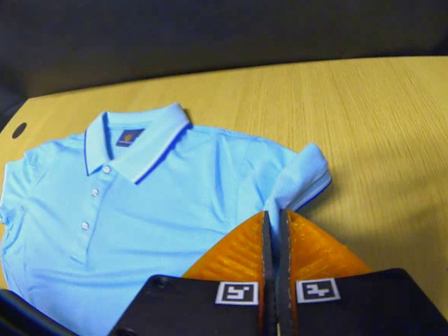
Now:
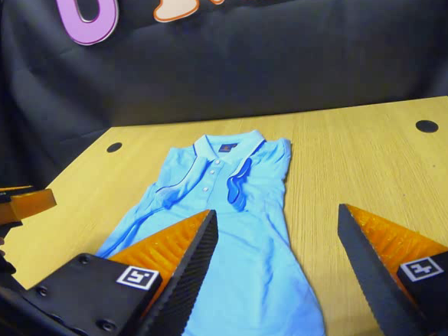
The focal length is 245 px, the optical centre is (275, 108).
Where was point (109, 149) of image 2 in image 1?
[14, 134]
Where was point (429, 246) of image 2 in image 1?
on the gripper
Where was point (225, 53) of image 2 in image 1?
out of view
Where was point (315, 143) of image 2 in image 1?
[273, 140]
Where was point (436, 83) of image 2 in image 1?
out of view
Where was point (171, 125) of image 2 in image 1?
[77, 95]
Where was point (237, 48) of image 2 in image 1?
out of view
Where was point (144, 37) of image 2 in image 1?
out of view
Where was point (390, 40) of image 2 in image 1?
out of view
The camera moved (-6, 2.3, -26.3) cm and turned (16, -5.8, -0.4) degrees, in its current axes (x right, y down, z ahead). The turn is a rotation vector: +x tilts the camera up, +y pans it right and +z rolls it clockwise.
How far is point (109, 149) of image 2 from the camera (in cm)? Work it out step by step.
Match in image 1: (14, 134)
Lens distortion: too large to triangulate
Depth ≈ 58.3 cm
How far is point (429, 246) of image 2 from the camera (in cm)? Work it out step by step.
Match in image 1: it moves with the camera, so can't triangulate
Depth ≈ 8.0 cm
